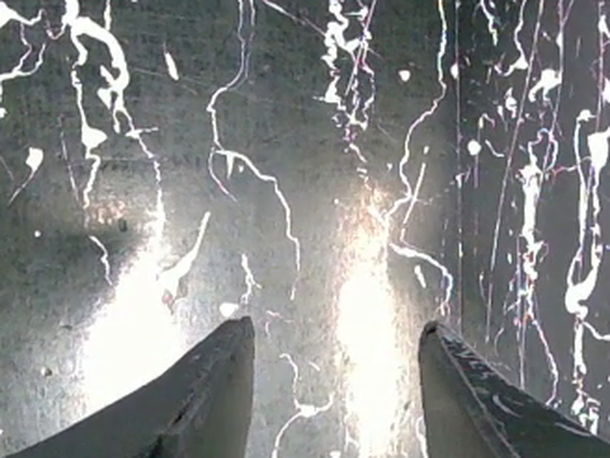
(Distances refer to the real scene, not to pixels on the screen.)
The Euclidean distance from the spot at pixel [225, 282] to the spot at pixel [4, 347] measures 83 millimeters.
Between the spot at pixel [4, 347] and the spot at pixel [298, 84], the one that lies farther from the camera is the spot at pixel [298, 84].
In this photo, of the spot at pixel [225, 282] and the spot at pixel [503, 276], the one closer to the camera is the spot at pixel [225, 282].
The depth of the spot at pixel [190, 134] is 278 millimeters.
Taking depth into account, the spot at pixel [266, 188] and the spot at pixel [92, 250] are 71 millimeters apart.
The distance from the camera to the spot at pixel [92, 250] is 266 millimeters.
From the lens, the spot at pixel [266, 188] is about 293 millimeters away.
